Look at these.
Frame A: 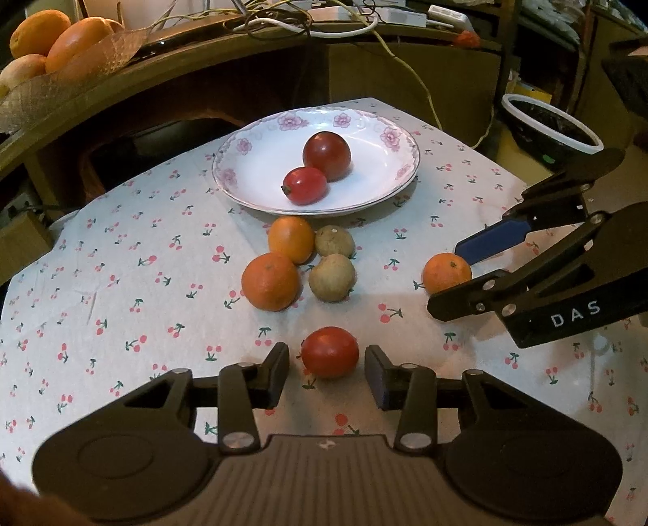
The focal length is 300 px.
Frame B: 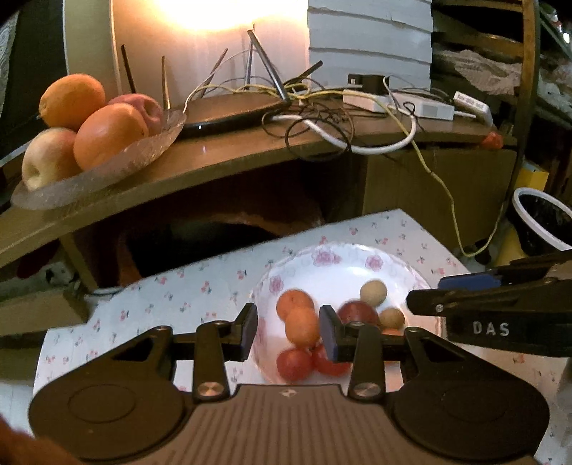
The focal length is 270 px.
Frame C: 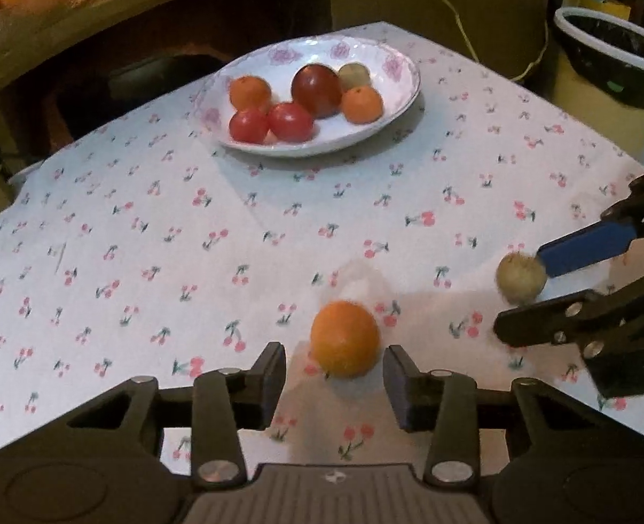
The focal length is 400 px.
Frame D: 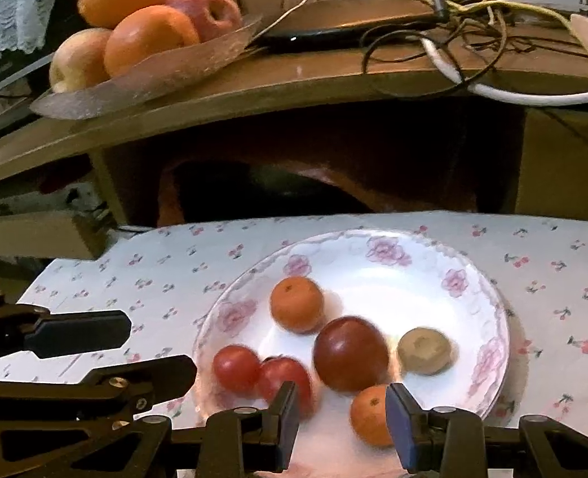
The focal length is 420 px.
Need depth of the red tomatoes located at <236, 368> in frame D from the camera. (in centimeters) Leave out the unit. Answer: 22.4
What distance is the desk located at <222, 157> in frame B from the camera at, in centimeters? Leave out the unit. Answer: 26.6
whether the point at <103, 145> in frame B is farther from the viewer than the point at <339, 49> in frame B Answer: No.
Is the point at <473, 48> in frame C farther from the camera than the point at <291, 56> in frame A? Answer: Yes.
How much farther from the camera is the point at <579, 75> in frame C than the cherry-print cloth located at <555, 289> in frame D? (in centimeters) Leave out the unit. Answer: 24.1
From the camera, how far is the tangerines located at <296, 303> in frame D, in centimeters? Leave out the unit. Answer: 25.5
